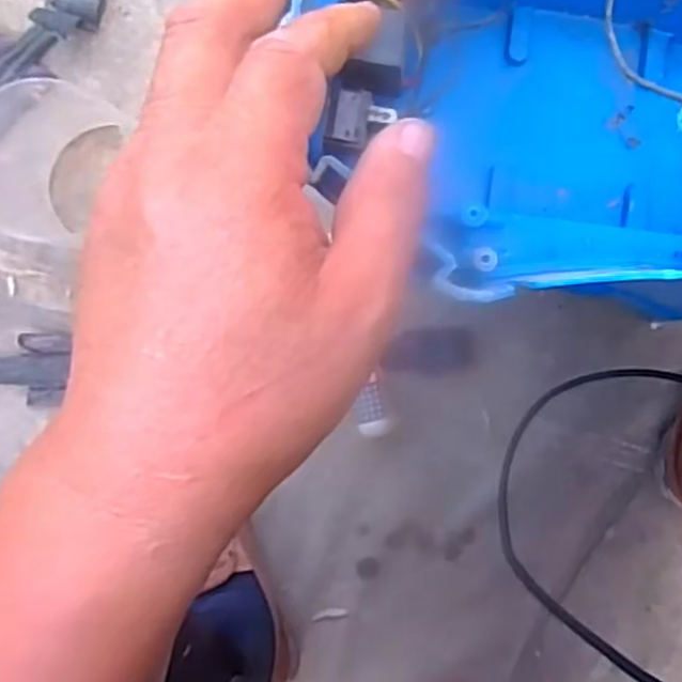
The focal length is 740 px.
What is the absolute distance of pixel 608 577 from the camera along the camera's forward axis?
0.704 m

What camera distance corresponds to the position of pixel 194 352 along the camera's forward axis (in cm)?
18.4

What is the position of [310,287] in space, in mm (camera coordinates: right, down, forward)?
(-6, -14, 190)

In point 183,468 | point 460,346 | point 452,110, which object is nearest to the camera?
point 183,468

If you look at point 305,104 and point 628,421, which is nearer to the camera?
point 305,104

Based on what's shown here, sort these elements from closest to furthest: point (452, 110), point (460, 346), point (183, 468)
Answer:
point (183, 468), point (452, 110), point (460, 346)

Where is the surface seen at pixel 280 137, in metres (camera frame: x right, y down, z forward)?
(-0.014, -0.052, 0.190)

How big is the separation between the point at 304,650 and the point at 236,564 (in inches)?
4.86

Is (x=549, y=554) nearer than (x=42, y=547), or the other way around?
(x=42, y=547)

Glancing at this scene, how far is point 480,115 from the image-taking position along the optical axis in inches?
13.22

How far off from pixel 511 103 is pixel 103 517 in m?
0.250

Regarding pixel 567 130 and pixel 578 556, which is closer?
pixel 567 130

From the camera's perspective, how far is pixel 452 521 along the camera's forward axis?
0.692m

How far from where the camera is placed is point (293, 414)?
19.4cm

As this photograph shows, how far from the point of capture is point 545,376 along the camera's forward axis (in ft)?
2.232

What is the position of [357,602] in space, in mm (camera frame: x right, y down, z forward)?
(24, 235, 719)

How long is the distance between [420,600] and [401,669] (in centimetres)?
6.4

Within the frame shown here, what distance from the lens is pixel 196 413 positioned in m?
0.187

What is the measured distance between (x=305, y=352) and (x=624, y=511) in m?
0.602

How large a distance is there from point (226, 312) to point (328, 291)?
0.085 ft

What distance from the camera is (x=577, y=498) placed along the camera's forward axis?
0.701 meters

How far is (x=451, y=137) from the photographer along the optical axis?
1.103 feet

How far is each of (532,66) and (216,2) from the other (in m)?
0.179
